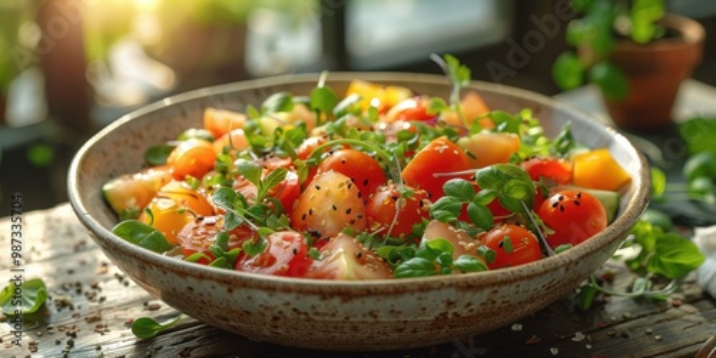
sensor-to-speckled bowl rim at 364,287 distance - 0.634m
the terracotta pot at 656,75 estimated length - 0.089m
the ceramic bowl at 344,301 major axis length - 0.230m
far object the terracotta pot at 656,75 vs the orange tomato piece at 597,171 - the terracotta pot
